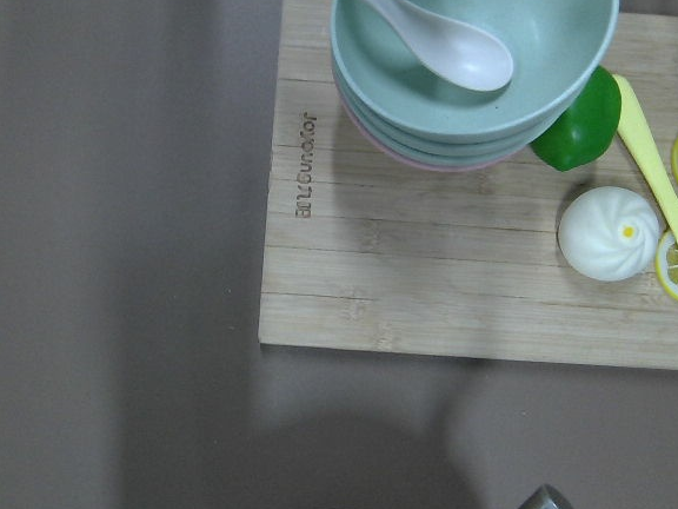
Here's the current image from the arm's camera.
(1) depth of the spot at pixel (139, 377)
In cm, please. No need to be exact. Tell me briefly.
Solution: 37 centimetres or so.
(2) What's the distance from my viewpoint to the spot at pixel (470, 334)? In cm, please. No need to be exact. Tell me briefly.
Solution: The camera is 36 centimetres from the spot at pixel (470, 334).
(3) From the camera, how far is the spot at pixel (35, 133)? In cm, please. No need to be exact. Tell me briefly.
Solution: Somewhere near 37 centimetres.
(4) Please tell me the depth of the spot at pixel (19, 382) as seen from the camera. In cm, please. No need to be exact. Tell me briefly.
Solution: It's roughly 37 centimetres from the lens.
